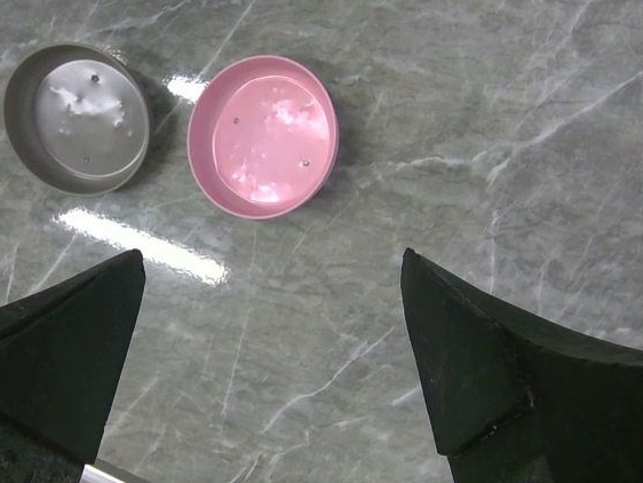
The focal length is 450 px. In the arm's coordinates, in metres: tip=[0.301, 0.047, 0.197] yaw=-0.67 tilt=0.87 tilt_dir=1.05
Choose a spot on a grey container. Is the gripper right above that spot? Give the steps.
Grey container: pixel (74, 108)
Going straight down, the gripper lands at: (325, 226)
Error right in the picture ~ -0.193 m
Error up in the picture ~ 0.091 m
Picture right, in the arm's axes = (cos(yaw), sin(yaw)) = (cos(-0.67), sin(-0.67)) = (0.784, -0.621)
Picture up, in the arm's axes = (-sin(yaw), cos(yaw)) = (0.621, 0.784)
Move = error right * picture right + error up * picture up = -0.193 * (0.784, -0.621) + 0.091 * (0.621, 0.784) = (-0.095, 0.191) m
Goal = tip + move = (0.301, 0.047) + (-0.095, 0.191) = (0.206, 0.238) m
Length of the move = sqrt((-0.095)**2 + 0.191**2) = 0.213 m
Lined up (within 0.02 m)? 0.213 >= 0.02, so no
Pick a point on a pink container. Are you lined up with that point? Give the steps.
Pink container: pixel (262, 131)
Going straight down, the gripper lands at: (325, 226)
Error right in the picture ~ -0.045 m
Error up in the picture ~ 0.070 m
Picture right, in the arm's axes = (cos(yaw), sin(yaw)) = (cos(-0.67), sin(-0.67)) = (0.784, -0.621)
Picture up, in the arm's axes = (-sin(yaw), cos(yaw)) = (0.621, 0.784)
Move = error right * picture right + error up * picture up = -0.045 * (0.784, -0.621) + 0.070 * (0.621, 0.784) = (0.008, 0.083) m
Goal = tip + move = (0.301, 0.047) + (0.008, 0.083) = (0.309, 0.130) m
Length of the move = sqrt(0.008**2 + 0.083**2) = 0.083 m
Lined up (within 0.02 m)? 0.083 >= 0.02, so no
